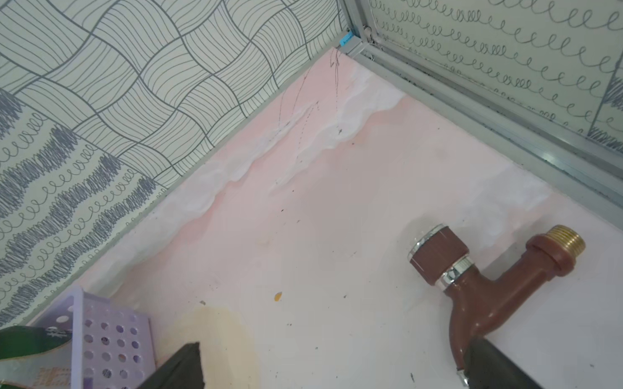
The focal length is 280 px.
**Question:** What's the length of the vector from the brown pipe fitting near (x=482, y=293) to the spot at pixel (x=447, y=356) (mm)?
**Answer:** 50 millimeters.

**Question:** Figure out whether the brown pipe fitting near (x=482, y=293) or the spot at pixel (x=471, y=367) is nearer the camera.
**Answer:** The spot at pixel (x=471, y=367).

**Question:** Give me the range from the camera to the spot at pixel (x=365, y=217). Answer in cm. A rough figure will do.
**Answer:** 27 centimeters.

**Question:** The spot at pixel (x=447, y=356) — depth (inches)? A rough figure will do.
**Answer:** 7 inches.

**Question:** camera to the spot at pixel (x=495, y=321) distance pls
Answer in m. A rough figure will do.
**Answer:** 0.17 meters.

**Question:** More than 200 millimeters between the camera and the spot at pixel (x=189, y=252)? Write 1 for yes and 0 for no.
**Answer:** 1

